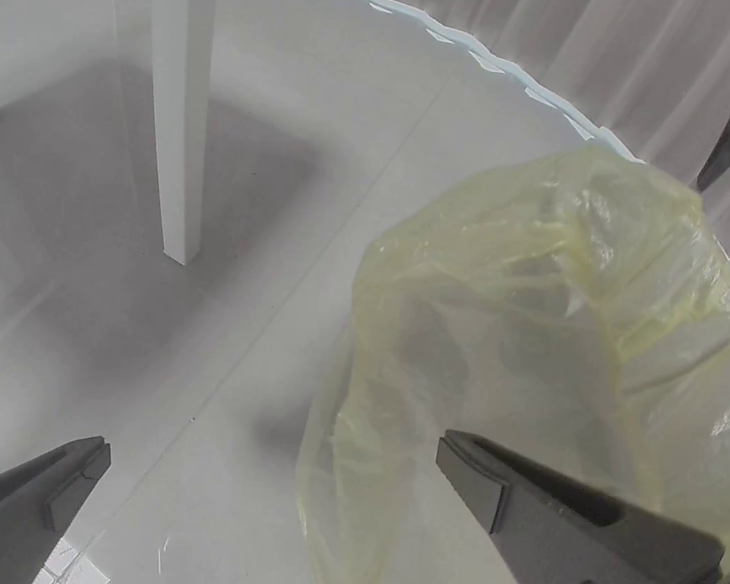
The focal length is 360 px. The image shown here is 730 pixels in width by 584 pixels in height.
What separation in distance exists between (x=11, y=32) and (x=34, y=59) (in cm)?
17.4

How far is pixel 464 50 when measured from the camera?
1.038 m

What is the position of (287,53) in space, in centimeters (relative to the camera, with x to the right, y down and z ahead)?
(-12.7, -45.8, 60.0)

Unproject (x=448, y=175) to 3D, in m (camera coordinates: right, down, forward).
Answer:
(0.135, -0.178, 0.559)

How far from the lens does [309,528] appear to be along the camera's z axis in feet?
0.816

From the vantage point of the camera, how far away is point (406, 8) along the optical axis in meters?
1.046

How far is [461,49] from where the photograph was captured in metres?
1.038

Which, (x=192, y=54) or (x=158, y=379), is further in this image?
(x=158, y=379)

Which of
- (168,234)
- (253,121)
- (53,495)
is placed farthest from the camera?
(253,121)

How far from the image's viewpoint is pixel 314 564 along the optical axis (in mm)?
238

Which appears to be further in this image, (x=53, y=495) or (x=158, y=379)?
(x=158, y=379)

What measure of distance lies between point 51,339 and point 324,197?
12.92 inches

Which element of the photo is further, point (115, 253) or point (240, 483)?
point (115, 253)

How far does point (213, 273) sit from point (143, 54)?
18.23 inches

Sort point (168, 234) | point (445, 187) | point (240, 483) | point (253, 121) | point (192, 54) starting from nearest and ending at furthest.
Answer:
point (192, 54) → point (240, 483) → point (168, 234) → point (253, 121) → point (445, 187)

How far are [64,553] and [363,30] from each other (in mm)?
1115

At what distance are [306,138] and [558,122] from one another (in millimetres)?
880

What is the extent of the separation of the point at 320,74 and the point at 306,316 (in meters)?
0.493

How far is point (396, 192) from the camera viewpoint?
0.482 meters

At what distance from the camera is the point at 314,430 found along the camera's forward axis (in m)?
0.289

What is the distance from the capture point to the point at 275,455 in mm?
266

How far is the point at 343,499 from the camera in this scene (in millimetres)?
268

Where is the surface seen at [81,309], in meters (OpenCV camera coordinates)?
(-0.237, 0.019, 0.245)
